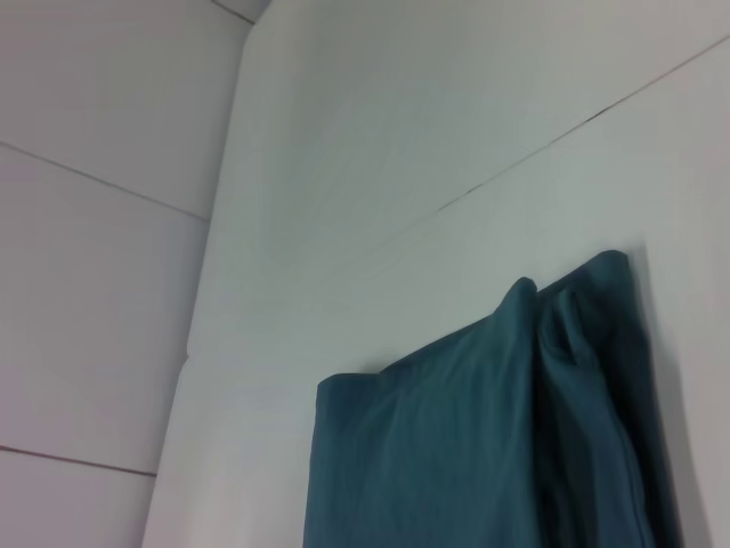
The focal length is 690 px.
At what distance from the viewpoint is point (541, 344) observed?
373mm

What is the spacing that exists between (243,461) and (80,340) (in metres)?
0.353

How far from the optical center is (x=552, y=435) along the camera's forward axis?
1.171ft

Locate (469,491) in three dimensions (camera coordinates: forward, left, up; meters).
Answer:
(0.401, -0.056, -0.124)

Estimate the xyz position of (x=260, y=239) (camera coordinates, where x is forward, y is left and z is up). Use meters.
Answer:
(0.852, 0.137, 0.047)

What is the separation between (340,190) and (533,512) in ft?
1.393

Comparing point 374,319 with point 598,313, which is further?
point 374,319

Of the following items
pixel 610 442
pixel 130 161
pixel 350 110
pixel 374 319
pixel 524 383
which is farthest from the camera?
pixel 130 161

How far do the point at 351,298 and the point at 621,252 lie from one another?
29.2 centimetres

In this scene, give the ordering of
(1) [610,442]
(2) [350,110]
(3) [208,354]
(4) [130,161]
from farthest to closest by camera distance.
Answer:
(4) [130,161], (3) [208,354], (2) [350,110], (1) [610,442]

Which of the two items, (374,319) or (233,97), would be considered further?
(233,97)

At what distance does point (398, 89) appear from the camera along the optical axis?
0.659 m

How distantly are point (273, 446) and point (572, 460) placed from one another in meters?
0.366

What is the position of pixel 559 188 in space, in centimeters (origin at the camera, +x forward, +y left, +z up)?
(42.7, -11.6, 5.4)

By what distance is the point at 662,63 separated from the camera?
0.391 m

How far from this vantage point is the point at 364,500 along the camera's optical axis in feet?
1.589

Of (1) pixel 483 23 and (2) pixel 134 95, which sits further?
(2) pixel 134 95

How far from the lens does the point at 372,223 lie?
61.9 cm

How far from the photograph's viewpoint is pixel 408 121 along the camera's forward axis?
0.620 metres

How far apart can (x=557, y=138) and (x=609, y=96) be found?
0.135ft

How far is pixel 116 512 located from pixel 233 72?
0.712 m

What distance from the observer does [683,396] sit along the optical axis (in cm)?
31.6

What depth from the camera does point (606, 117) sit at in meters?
0.413
